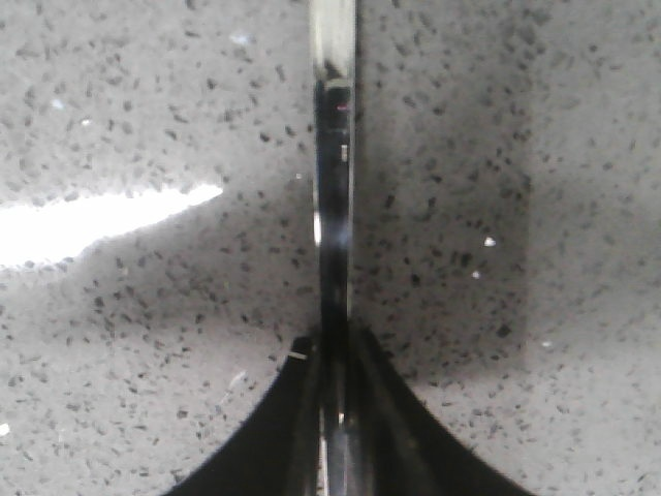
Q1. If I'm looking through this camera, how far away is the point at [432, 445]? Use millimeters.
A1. The point at [432, 445] sits about 71 mm away.

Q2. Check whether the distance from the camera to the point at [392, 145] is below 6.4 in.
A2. Yes

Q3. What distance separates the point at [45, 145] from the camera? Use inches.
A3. About 4.1 in from the camera.

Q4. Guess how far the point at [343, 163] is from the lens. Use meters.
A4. The camera is 0.108 m from the point at [343, 163].

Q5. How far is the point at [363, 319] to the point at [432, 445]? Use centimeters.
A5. Close to 5.3 cm.

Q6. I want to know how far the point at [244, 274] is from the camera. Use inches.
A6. Somewhere near 4.6 in.

